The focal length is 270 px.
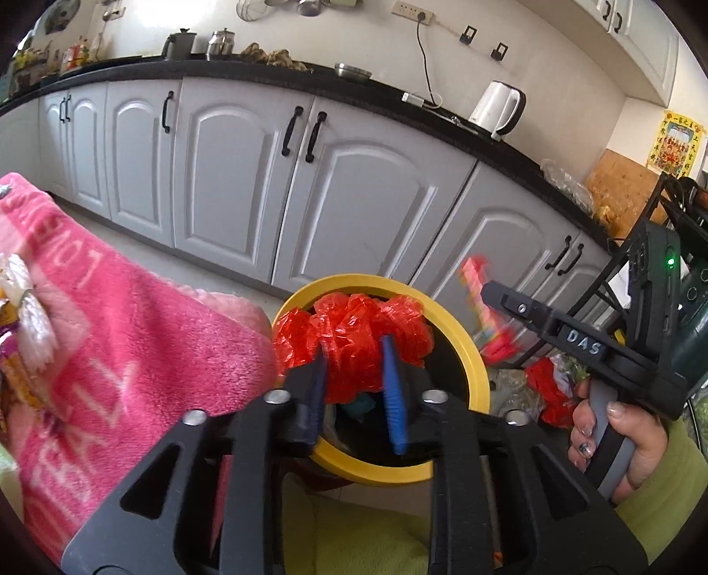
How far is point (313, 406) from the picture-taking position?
76 mm

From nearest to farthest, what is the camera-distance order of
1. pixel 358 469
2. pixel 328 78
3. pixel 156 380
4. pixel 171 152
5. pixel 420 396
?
pixel 420 396, pixel 156 380, pixel 358 469, pixel 328 78, pixel 171 152

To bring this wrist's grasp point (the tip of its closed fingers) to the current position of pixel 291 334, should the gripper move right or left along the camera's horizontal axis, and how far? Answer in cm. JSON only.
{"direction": "left", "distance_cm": 3.1}

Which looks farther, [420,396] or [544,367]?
[544,367]

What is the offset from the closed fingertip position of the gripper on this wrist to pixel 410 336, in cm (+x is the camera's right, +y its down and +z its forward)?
(3.0, -0.6, 0.7)

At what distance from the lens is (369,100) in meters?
0.479

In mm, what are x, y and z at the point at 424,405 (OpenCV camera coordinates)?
(21, 36, 72)

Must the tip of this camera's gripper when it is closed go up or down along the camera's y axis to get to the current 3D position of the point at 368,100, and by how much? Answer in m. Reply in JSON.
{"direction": "up", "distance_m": 0.413}

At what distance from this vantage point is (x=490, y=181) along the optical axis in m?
0.556

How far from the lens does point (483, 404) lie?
0.911ft

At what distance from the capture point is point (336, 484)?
368 millimetres

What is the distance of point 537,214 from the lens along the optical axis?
22.68 inches

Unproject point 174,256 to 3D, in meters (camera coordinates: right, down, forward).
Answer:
(-0.707, -0.099, 0.904)

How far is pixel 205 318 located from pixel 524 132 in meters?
1.295

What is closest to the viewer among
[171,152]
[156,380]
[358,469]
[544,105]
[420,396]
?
[420,396]

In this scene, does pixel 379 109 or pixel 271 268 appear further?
pixel 271 268

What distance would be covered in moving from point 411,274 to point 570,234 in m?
0.495

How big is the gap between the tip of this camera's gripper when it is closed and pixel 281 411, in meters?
0.064

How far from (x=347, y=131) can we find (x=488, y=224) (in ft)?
1.351

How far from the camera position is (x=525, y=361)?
873 millimetres

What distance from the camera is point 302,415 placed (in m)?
0.072

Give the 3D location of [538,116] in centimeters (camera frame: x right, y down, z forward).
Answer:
(80.3, -71.7, 82.0)

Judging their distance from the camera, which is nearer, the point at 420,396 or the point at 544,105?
the point at 420,396

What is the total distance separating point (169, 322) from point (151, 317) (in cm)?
1.6

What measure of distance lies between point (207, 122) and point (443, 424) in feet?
2.551

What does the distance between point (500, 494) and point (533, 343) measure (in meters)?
1.043

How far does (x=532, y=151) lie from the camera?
92.5cm
